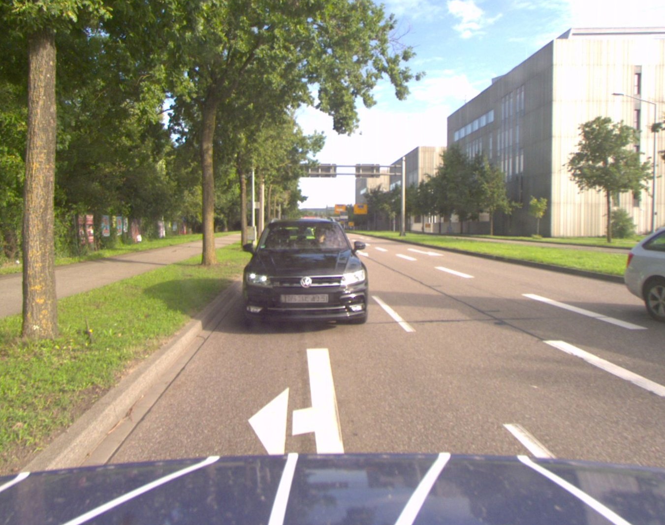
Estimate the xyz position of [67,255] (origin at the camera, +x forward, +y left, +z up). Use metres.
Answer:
(14.96, 9.40, 0.25)

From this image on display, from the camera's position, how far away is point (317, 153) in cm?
3226

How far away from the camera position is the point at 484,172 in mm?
55657

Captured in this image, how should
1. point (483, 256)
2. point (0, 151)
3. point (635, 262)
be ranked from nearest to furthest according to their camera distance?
point (635, 262)
point (0, 151)
point (483, 256)

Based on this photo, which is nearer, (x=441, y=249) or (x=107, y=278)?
(x=107, y=278)

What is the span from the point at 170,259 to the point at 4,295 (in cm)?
934

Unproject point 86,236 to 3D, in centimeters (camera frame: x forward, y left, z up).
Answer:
(1725, 1002, 105)

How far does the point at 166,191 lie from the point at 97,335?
64.8 ft

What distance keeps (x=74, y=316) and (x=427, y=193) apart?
70.7 m

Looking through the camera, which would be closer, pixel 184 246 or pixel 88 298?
pixel 88 298

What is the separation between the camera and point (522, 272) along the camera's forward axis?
575 inches

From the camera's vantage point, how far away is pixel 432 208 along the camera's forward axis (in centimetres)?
7740

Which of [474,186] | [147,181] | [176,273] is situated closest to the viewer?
[176,273]

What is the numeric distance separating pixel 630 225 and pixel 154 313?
2190 inches

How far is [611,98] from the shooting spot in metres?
54.6

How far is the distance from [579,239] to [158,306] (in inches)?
1778

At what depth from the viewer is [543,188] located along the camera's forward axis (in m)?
57.6

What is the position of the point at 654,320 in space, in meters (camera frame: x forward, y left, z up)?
(7.12, -4.66, -0.81)

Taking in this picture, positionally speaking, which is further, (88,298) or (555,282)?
(555,282)

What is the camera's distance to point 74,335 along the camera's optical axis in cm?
604

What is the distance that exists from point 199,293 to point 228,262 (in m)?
7.52

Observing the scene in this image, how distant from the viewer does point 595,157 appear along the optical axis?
35.5m

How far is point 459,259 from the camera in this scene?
64.3 feet
